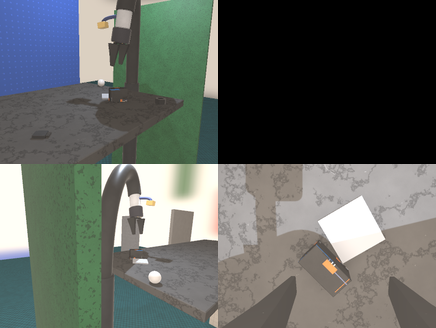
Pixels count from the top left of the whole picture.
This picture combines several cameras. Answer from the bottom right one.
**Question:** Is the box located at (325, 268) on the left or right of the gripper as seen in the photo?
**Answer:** left

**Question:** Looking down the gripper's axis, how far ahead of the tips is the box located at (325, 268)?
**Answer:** 8.8 cm

